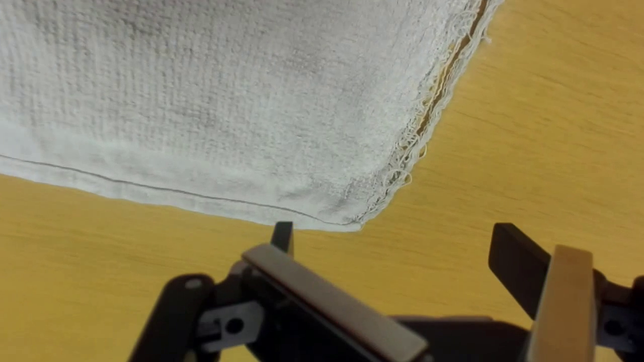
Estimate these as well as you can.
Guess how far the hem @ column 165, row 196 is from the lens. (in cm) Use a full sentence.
From the lens, the hem @ column 165, row 196 is about 26.8 cm away.
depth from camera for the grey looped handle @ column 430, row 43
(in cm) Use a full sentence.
I can't see the grey looped handle here.
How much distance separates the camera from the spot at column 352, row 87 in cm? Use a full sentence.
The distance between the camera and the spot at column 352, row 87 comes out to 23.2 cm.
